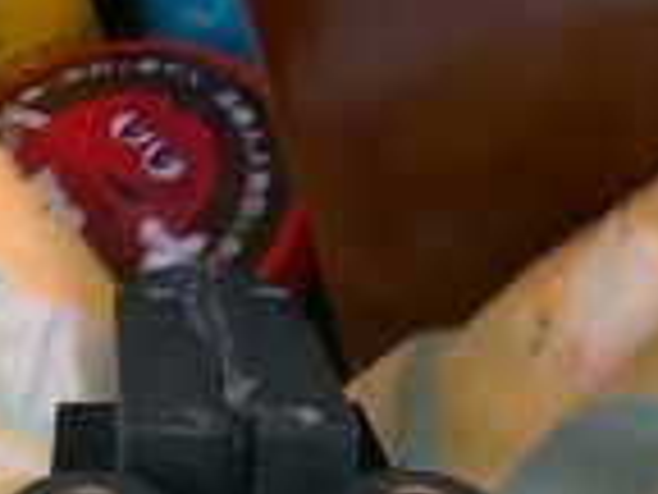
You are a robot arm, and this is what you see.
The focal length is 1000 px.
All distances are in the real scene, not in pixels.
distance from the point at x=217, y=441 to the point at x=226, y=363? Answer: About 0.012 meters
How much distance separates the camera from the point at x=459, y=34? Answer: About 0.106 meters
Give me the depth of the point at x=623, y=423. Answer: About 0.132 meters
